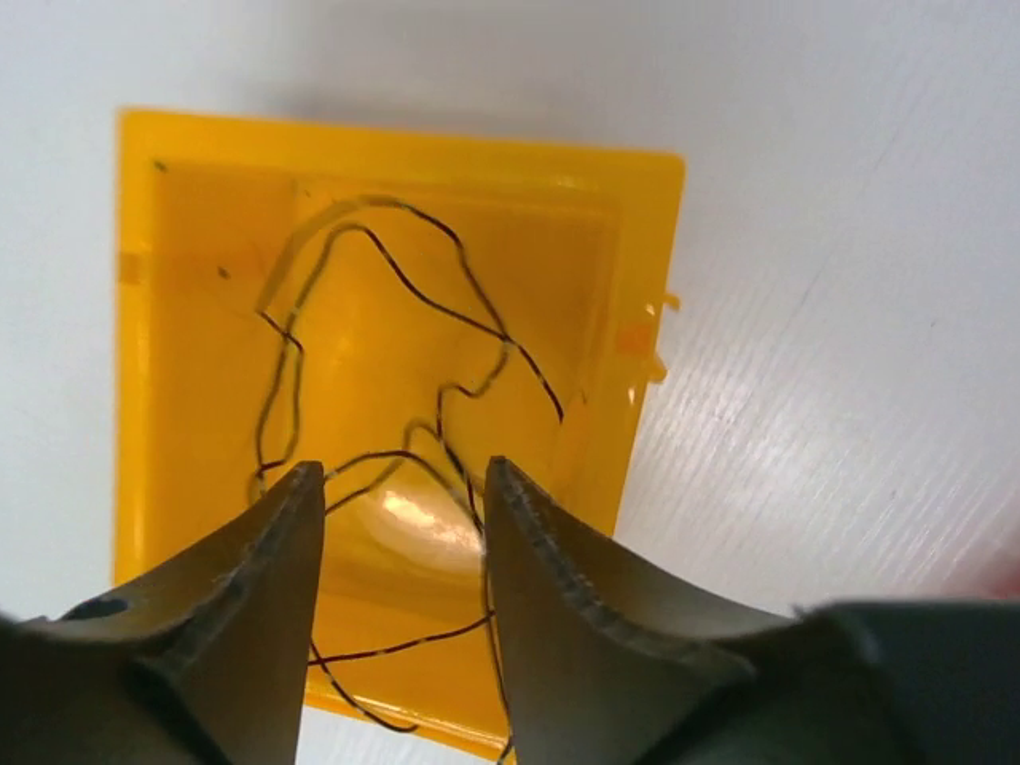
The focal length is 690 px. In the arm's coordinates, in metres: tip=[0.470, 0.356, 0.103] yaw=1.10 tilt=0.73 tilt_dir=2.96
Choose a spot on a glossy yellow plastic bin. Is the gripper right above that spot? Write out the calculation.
Glossy yellow plastic bin: pixel (560, 266)
Going straight down, the gripper lands at: (465, 401)
Error right in the image ≈ 0.028 m
Error up in the image ≈ 0.042 m
Image right, in the arm's axes = (cos(yaw), sin(yaw)) = (cos(1.10), sin(1.10)) = (0.454, 0.891)
Image up, in the arm's axes = (-sin(yaw), cos(yaw)) = (-0.891, 0.454)
Move = error right · image right + error up · image up = 0.028 · (0.454, 0.891) + 0.042 · (-0.891, 0.454) = (-0.025, 0.044) m
Goal = tip + move = (0.470, 0.356) + (-0.025, 0.044) = (0.445, 0.400) m
Length of the move = √((-0.025)² + 0.044²) = 0.051 m
Lined up (within 0.02 m)? 0.051 ≥ 0.02, so no
